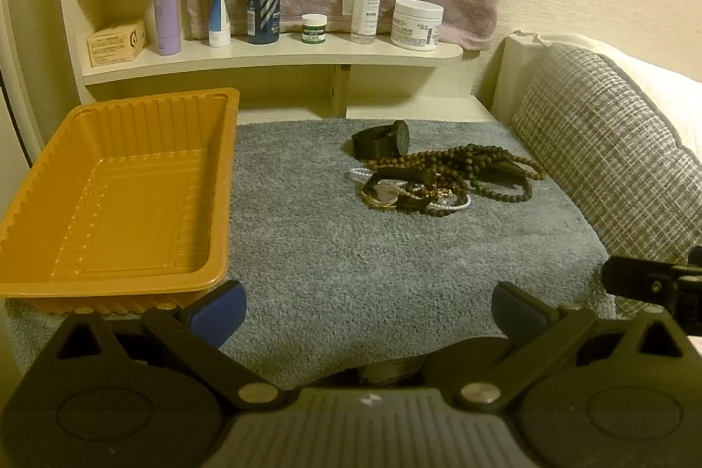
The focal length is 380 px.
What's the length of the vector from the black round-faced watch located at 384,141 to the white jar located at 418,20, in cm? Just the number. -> 16.3
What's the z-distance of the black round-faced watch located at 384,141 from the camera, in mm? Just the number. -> 407
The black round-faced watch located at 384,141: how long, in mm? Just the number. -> 64
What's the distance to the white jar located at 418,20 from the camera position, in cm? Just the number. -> 42.7
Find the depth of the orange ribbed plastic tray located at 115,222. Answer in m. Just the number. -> 0.307
